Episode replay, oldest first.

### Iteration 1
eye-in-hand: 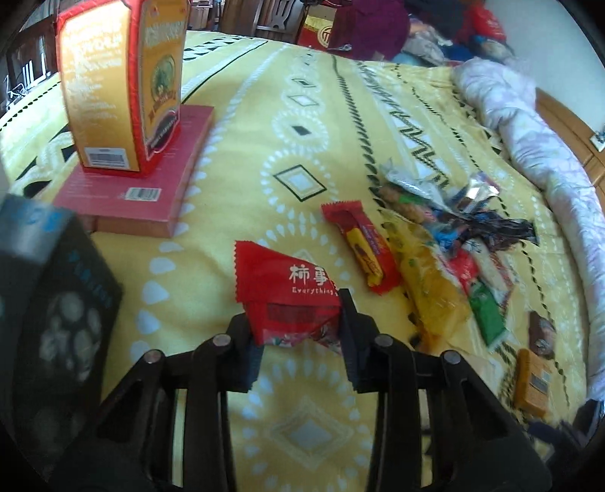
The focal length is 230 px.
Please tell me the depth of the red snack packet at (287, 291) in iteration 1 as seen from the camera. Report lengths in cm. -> 9.3 centimeters

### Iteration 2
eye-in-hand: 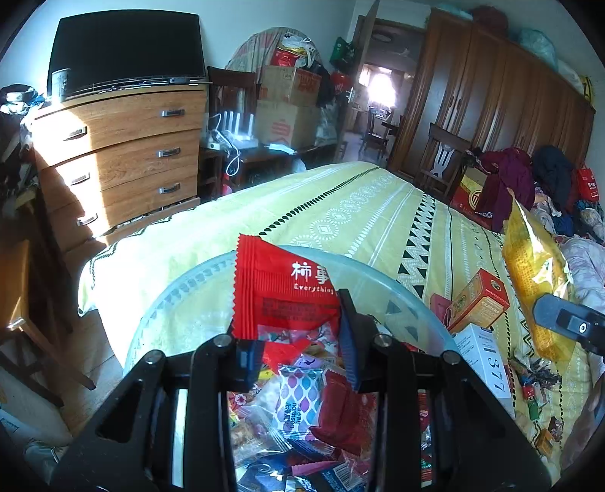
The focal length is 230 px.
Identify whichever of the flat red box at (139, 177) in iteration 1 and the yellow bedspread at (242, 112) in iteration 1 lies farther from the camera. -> the yellow bedspread

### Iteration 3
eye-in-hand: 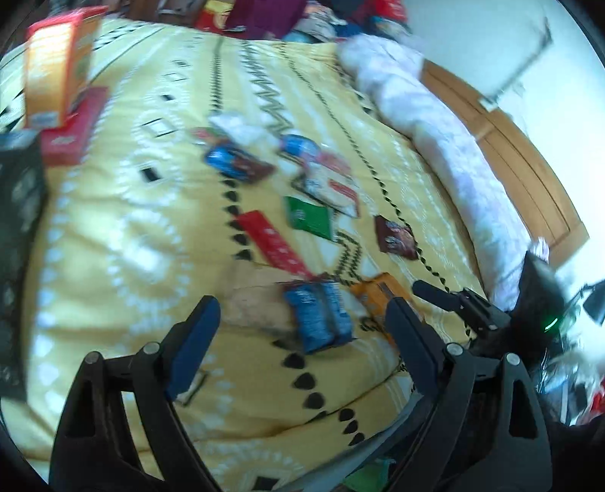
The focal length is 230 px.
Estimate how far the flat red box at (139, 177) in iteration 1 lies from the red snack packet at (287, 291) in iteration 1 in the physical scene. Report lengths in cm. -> 14.8 centimeters
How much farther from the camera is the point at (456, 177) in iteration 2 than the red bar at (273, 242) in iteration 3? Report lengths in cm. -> 131.0 centimeters
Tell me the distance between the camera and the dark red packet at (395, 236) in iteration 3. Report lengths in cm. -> 34.8 centimeters
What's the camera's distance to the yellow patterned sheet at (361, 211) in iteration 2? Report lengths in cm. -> 72.0 centimeters
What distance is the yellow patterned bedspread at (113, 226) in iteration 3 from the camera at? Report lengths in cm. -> 14.9 centimeters
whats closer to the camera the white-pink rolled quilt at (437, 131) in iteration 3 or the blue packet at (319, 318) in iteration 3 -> the blue packet
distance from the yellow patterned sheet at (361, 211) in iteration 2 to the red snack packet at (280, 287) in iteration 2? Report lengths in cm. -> 66.7 centimeters
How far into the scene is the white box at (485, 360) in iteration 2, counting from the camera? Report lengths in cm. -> 20.3 centimeters
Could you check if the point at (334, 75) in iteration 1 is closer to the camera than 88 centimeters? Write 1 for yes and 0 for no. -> 1
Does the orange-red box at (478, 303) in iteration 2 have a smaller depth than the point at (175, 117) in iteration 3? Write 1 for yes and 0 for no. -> 0
